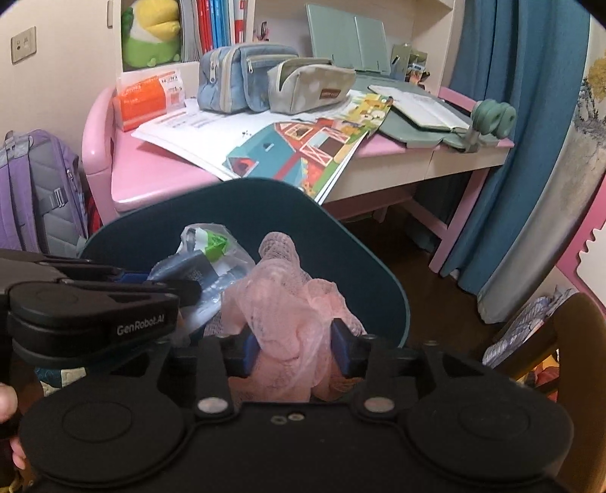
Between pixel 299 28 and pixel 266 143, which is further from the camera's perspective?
pixel 299 28

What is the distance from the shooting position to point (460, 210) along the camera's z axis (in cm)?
97.6

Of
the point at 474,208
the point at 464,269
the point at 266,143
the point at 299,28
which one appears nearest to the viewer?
the point at 266,143

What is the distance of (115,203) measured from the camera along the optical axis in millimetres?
236

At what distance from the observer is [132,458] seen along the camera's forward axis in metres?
0.034

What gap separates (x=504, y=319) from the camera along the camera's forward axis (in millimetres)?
913

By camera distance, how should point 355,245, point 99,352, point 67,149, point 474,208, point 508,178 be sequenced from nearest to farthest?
point 99,352 < point 355,245 < point 67,149 < point 508,178 < point 474,208

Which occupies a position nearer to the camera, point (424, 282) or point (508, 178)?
point (508, 178)

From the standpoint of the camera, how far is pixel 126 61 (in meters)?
0.383

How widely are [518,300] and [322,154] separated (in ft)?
3.262

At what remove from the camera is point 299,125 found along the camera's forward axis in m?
0.322

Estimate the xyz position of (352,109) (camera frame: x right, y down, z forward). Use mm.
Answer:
(94, -258, 436)

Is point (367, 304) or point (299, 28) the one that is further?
point (299, 28)

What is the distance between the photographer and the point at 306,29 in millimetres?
633

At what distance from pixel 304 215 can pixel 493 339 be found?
3.601 feet

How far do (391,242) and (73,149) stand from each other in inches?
51.63

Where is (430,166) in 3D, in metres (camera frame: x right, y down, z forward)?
(0.263, -0.180, 0.495)

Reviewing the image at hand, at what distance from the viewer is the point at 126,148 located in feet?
1.051

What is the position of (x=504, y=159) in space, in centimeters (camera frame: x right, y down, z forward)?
(68.1, -32.5, 70.4)

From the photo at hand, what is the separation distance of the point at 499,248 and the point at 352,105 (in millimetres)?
844

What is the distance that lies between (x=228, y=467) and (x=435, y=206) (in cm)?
124.4

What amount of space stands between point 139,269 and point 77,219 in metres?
0.482

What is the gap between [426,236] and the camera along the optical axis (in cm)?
120.3
